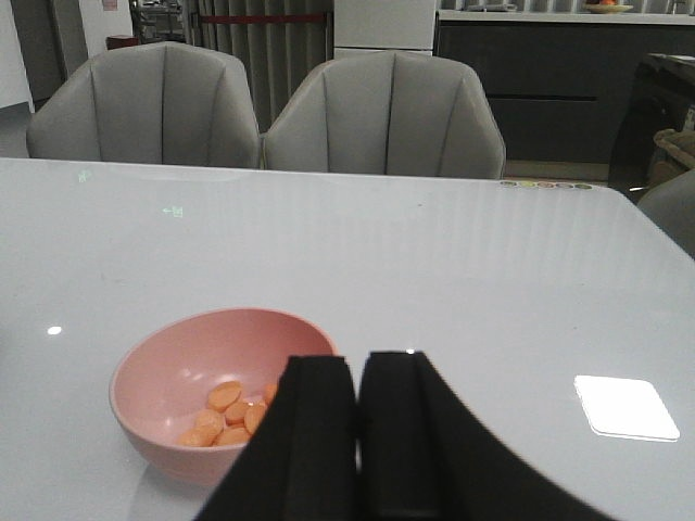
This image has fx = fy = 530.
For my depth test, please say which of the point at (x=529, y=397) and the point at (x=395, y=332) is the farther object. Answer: point at (x=395, y=332)
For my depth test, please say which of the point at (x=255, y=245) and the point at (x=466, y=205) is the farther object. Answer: point at (x=466, y=205)
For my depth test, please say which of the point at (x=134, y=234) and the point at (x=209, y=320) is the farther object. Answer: point at (x=134, y=234)
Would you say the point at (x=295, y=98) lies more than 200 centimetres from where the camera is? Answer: no
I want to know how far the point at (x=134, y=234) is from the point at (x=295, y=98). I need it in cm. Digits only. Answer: 57.4
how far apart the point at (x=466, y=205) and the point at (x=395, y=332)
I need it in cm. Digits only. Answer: 34.2
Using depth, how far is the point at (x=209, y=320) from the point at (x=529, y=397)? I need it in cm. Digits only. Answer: 23.8
